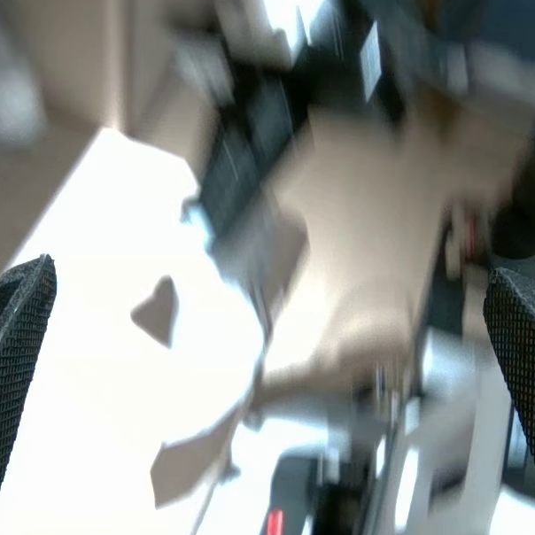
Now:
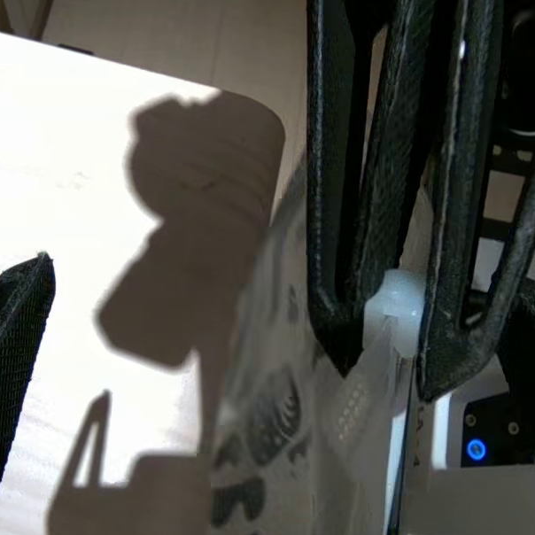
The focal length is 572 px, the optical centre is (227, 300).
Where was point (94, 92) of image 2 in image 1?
[176, 180]
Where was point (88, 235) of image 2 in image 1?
[157, 272]
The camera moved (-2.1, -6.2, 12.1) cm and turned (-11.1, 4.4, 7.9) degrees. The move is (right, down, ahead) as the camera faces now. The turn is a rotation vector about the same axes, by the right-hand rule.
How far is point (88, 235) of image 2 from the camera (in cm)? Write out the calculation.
Same point in image 1: (157, 272)
Lens distortion: small
Corrected for the turn = (157, 272) rotated by (11.1, -4.4, -7.9) degrees = (98, 171)
Disparity in y = 171 - 235 = -64 px
Pixels from centre = 171 - 300 = -129 px
Depth = (focal length · move down - pixels from centre · move ahead) / disparity = (572 · (-6.2) - (-129) · 12.1) / (-64) = (-3546.4 - (-1560.9)) / (-64) = -1985.5 / (-64) = 31.0 cm
